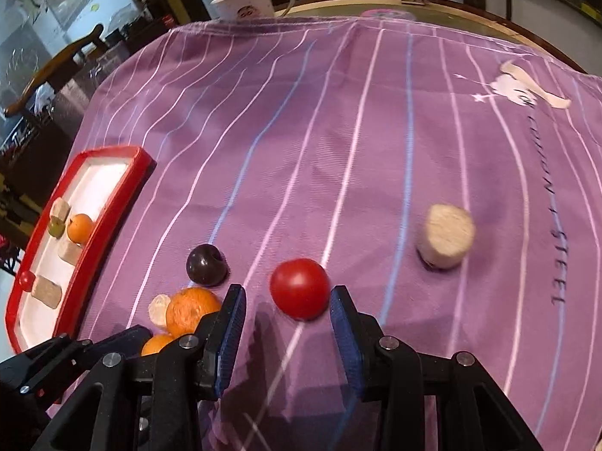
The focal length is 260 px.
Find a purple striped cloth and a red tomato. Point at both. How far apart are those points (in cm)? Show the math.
Purple striped cloth: at (316, 139), depth ≈ 20.1 cm
Red tomato: at (300, 284), depth ≈ 12.8 cm
Offset across the image ≈ 9.8 cm
Depth offset = 20.1 - 12.8 = 7.3 cm
Total distance = sqrt(offset across the image^2 + depth offset^2) = sqrt(9.8^2 + 7.3^2) = 12.2 cm
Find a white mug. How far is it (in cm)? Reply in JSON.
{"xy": [250, 1], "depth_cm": 30.7}
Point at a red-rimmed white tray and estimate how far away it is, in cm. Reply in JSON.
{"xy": [100, 181], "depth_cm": 28.9}
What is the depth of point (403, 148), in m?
0.178
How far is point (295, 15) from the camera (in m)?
0.430
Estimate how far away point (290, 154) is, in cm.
20.3
